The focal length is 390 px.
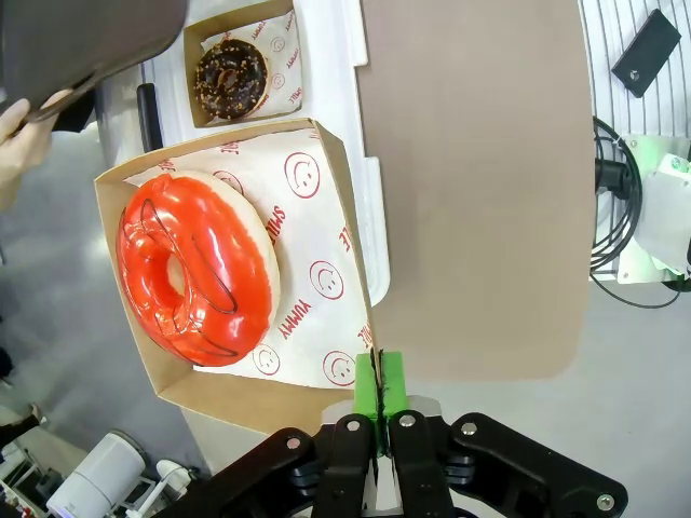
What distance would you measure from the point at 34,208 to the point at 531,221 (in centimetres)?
251.4

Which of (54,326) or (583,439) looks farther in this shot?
(54,326)

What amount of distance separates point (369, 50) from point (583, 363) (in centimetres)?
120.7

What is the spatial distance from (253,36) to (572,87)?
1.181ft

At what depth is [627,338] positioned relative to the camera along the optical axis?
103.6 centimetres

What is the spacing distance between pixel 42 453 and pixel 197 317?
17.926 feet

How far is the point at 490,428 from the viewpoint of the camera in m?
0.098

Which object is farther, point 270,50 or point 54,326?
point 54,326

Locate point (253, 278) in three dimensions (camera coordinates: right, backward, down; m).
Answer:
(-0.034, -0.145, 0.006)

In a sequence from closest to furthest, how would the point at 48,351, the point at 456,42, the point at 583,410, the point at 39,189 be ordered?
the point at 456,42 < the point at 583,410 < the point at 39,189 < the point at 48,351

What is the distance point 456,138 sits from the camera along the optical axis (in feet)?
1.294

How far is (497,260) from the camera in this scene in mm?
432

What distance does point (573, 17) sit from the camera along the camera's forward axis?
0.309m

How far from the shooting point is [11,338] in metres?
2.488

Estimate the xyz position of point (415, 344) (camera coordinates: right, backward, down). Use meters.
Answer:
(0.093, -0.499, 0.106)

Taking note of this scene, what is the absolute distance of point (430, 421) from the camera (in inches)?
4.31

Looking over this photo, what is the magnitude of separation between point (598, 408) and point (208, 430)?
2011 mm

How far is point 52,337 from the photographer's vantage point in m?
2.230

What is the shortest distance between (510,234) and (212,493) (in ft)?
1.356

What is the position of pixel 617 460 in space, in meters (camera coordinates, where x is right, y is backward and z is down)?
(1.175, -1.239, 0.847)

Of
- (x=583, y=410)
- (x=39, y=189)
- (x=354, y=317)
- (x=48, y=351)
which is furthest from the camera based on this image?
(x=48, y=351)

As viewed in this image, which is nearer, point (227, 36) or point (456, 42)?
point (456, 42)

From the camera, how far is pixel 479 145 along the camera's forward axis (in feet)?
1.282
